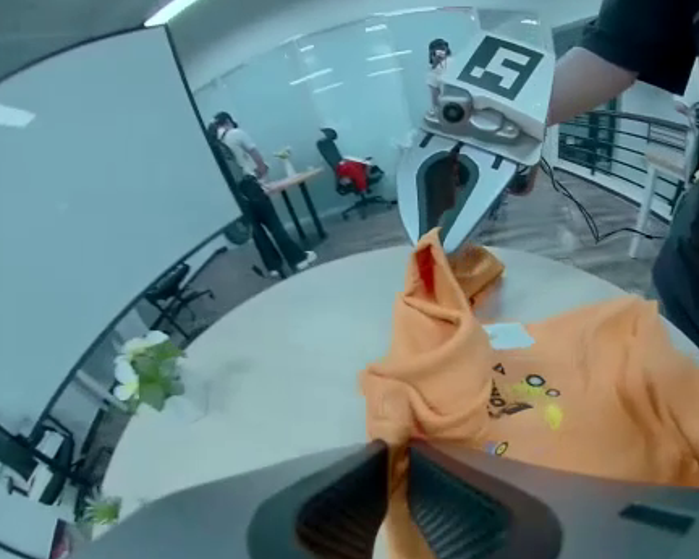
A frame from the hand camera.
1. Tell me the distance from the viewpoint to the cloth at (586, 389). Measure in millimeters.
152 mm.
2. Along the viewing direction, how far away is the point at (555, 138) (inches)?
99.9 in.
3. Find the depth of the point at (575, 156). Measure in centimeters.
256.0 cm.
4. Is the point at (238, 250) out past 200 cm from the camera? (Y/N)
Y.
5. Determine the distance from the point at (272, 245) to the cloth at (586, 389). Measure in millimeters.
2439 mm.
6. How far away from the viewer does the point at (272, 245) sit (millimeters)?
2352 mm.
